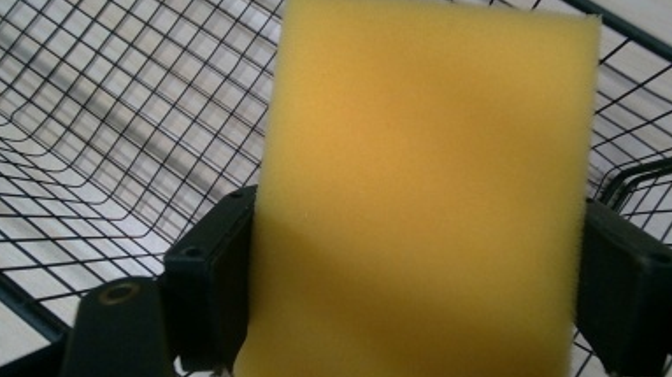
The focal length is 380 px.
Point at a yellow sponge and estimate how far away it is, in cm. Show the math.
Pixel: (425, 206)
Endpoints: (260, 187), (582, 217)
Apparent span = √((582 - 260)² + (217 - 187)²) = 323 px
Physical span ≈ 6.7 cm
Distance = focal length × physical span / apparent span = 380 × 6.7 / 323 = 7.9 cm
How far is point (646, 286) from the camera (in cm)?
6.3
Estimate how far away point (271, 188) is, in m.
0.080
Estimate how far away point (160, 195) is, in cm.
17.7
